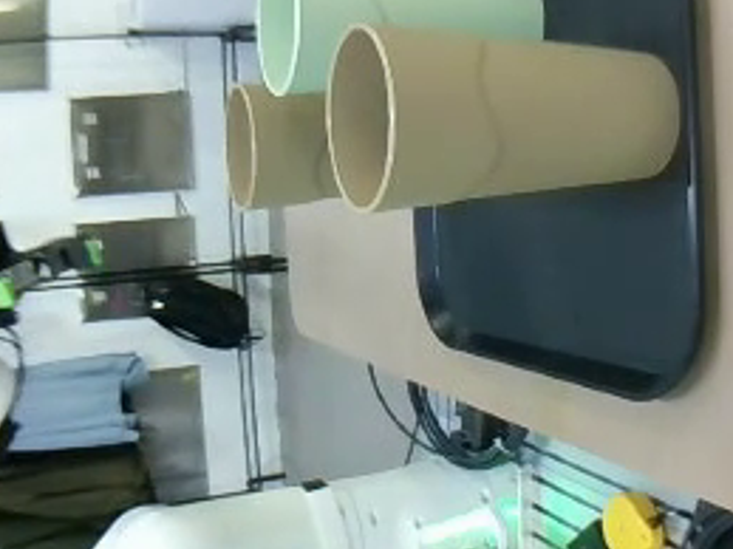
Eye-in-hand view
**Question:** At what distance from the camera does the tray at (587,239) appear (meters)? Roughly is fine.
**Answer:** 0.6 m.

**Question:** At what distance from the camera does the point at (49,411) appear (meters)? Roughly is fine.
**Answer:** 4.0 m.

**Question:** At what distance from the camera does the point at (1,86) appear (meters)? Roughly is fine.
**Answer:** 4.1 m.

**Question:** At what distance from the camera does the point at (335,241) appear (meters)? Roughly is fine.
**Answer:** 1.0 m.

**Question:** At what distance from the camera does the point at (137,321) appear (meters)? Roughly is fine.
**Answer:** 4.3 m.

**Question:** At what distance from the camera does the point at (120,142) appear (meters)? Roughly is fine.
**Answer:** 4.3 m.

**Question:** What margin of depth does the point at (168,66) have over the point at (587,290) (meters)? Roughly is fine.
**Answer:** 3.7 m.

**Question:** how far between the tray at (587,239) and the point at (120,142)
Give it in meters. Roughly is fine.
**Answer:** 3.9 m.

